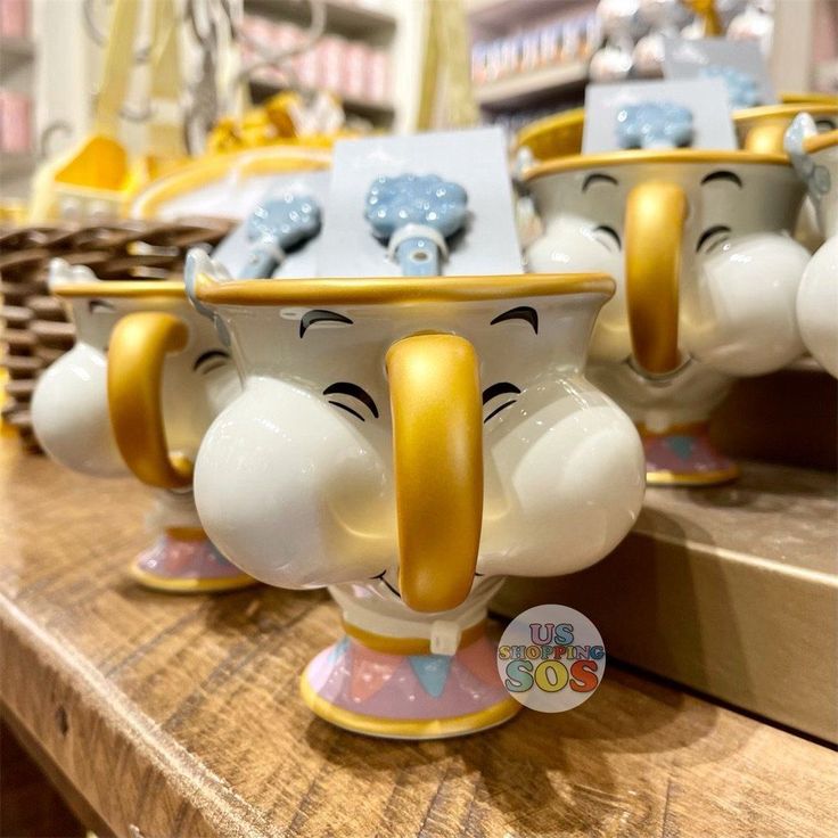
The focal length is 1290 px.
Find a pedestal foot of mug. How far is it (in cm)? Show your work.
Pixel: (407, 691)
Edge pixels: (300, 684), (518, 705)
Apparent size = √((518 - 300)² + (705 - 684)²) = 219 px
Actual size ≈ 5.8 cm
Depth = focal length × actual size / apparent size = 1290 × 5.8 / 219 = 34.2 cm
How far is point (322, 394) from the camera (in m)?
0.30
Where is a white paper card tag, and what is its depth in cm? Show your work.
Pixel: (421, 159)
Edge pixels: (326, 212), (510, 194)
Apparent size = √((510 - 326)² + (212 - 194)²) = 185 px
Actual size ≈ 5.7 cm
Depth = focal length × actual size / apparent size = 1290 × 5.7 / 185 = 39.7 cm
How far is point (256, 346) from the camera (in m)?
0.31
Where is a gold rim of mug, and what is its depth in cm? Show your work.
Pixel: (396, 287)
Edge pixels: (195, 290), (615, 284)
Apparent size = √((615 - 195)² + (290 - 284)²) = 420 px
Actual size ≈ 9.5 cm
Depth = focal length × actual size / apparent size = 1290 × 9.5 / 420 = 29.2 cm
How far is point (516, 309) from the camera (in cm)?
29.9
